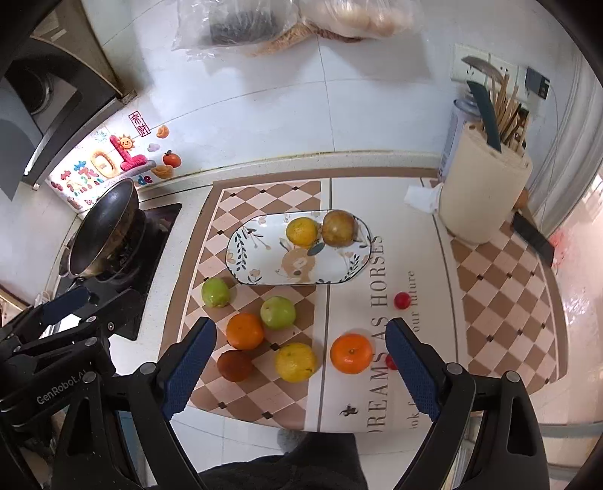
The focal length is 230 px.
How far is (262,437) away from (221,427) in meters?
0.233

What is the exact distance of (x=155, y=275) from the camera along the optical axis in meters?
0.500

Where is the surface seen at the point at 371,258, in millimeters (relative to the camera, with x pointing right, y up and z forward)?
(132, -4, 420)

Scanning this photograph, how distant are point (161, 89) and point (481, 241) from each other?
2.528ft

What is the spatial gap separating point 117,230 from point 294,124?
46.5 centimetres

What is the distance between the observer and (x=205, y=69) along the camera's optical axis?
33.3 cm

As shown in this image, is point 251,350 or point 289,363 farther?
point 251,350

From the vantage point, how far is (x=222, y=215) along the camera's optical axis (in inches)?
21.63

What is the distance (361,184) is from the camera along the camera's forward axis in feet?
1.696

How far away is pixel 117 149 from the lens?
492 mm

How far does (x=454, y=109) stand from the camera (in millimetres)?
323

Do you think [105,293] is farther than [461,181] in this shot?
Yes

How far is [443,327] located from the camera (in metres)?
0.327

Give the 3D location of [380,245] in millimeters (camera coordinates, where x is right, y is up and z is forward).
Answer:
(154, 20, 428)

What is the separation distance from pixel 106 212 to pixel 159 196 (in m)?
0.199

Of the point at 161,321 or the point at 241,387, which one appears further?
the point at 161,321

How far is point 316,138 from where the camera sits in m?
0.498
